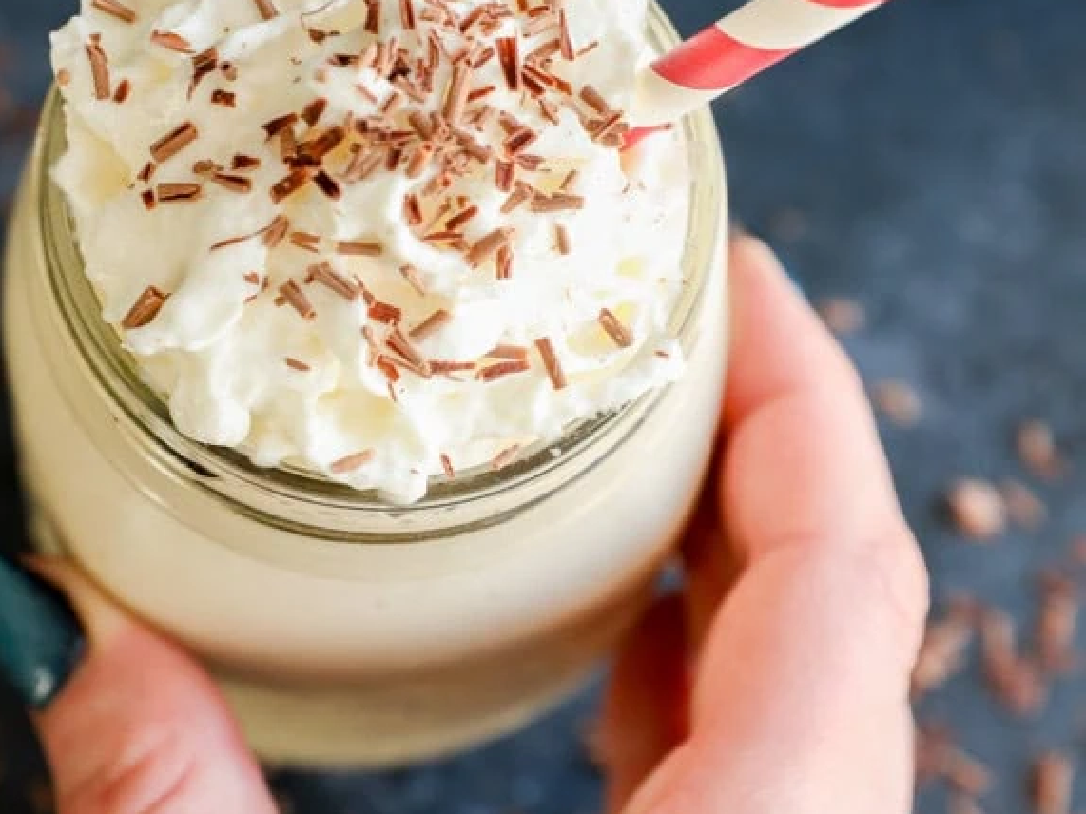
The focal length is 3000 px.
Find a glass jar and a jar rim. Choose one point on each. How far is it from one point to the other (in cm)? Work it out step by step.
Glass jar: at (347, 558), depth ≈ 32.6 cm
Jar rim: at (295, 484), depth ≈ 31.4 cm
Difference across the image ≈ 1.1 cm
Depth difference = 32.6 − 31.4 = 1.2 cm
Straight-line distance = √(difference across the image² + depth difference²) = √(1.1² + 1.2²) = 1.6 cm
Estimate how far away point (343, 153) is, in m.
0.309
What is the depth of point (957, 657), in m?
0.452
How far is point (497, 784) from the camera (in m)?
0.445
